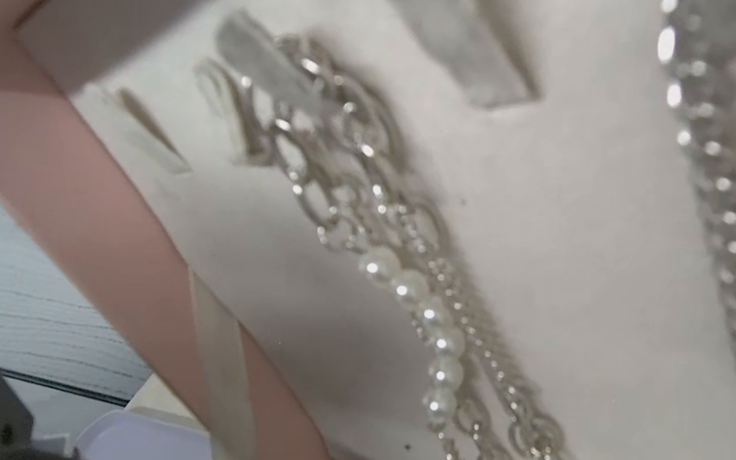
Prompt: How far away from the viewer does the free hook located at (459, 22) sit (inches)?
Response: 2.5 inches

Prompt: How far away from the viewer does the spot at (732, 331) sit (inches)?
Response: 2.4 inches

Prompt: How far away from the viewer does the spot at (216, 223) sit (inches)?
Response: 4.9 inches

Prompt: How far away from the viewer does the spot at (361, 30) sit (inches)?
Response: 2.9 inches

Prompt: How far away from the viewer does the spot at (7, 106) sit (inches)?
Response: 4.9 inches

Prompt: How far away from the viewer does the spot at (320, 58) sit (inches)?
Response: 3.2 inches

